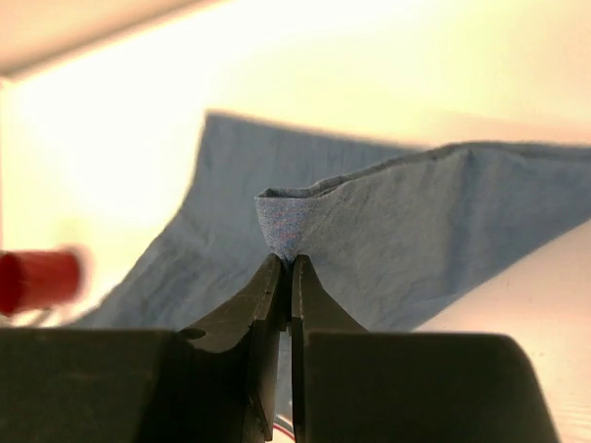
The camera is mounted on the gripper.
Prompt: closer to camera: the point at [244, 196] or the point at [562, 84]?
[A] the point at [562, 84]
[B] the point at [244, 196]
Response: [A] the point at [562, 84]

Prompt: closer to camera: the point at [116, 75] or the point at [266, 100]?
[A] the point at [266, 100]
[B] the point at [116, 75]
Response: [A] the point at [266, 100]

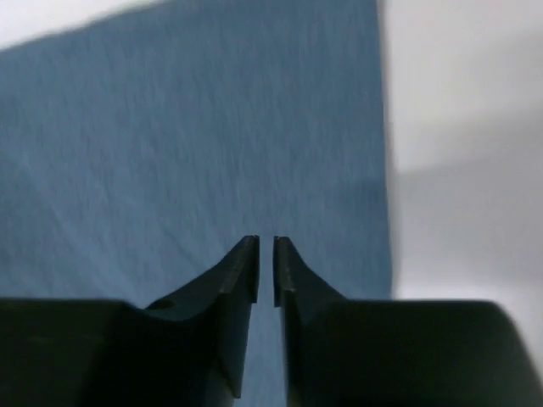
Prompt: closer to camera: the point at [43, 236] or the point at [438, 241]?
[A] the point at [438, 241]
[B] the point at [43, 236]
Response: [A] the point at [438, 241]

Prompt: closer to camera: the point at [450, 220] or the point at [97, 138]?
[A] the point at [97, 138]
[B] the point at [450, 220]
Response: [B] the point at [450, 220]

